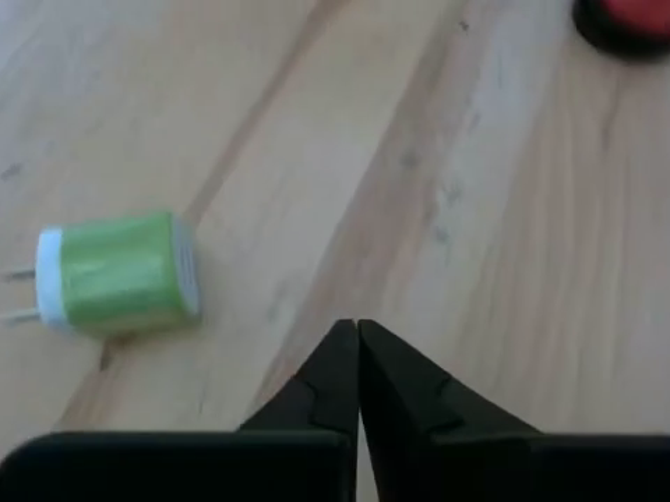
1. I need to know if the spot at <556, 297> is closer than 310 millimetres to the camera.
yep
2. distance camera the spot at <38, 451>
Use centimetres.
Somewhere near 3.4 centimetres.
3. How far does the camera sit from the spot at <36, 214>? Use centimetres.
Depth: 14.1 centimetres.
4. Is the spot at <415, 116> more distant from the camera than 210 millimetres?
nope
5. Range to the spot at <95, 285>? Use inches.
Somewhere near 4.3 inches.
